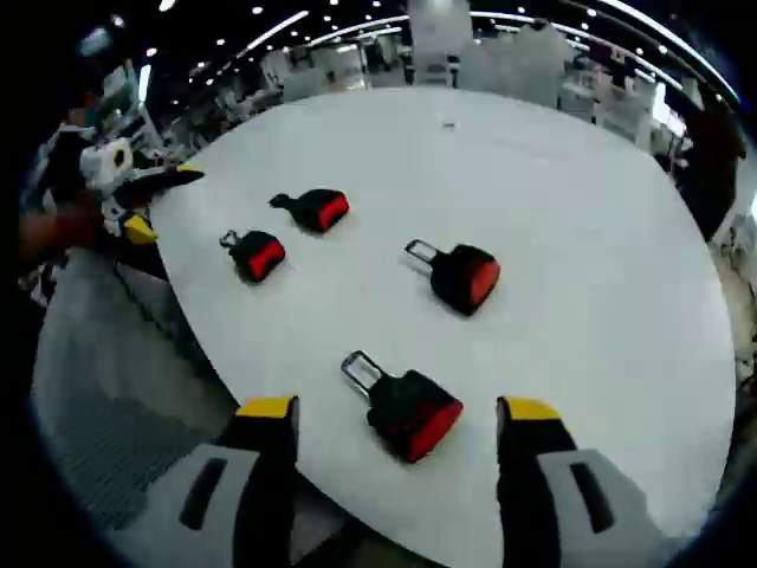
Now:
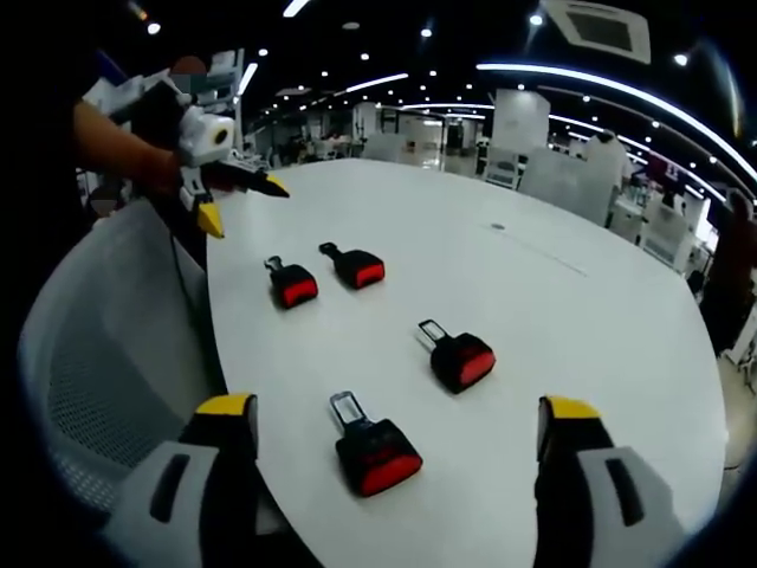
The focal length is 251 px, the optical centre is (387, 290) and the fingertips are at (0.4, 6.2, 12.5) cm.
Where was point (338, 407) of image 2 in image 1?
[354, 373]
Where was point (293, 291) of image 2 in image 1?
[259, 260]
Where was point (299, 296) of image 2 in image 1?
[267, 263]
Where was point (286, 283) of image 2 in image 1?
[249, 254]
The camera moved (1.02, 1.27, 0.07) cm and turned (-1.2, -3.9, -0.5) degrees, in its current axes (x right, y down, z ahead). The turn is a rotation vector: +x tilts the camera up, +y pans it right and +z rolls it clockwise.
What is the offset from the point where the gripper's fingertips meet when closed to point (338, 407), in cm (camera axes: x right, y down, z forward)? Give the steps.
Match in image 1: (354, 373)
Lens distortion: too large to triangulate
Depth by eye ≈ 19.6 cm
Right of the camera ≈ -4.2 cm
Down from the camera ≈ 10.0 cm
From the fingertips = (right, down, depth) - fingertips = (-4.2, 10.0, 19.6) - (0.4, 6.2, 12.5) = (-4.6, 3.8, 7.1) cm
If I closed now, would that point be between the fingertips? no
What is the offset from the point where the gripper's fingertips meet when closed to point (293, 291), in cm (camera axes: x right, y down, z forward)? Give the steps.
Match in image 1: (259, 260)
Lens distortion: too large to triangulate
Depth by eye ≈ 29.1 cm
Right of the camera ≈ -11.5 cm
Down from the camera ≈ 0.1 cm
From the fingertips = (right, down, depth) - fingertips = (-11.5, 0.1, 29.1) - (0.4, 6.2, 12.5) = (-11.9, -6.1, 16.6) cm
If I closed now, would that point be between the fingertips? no
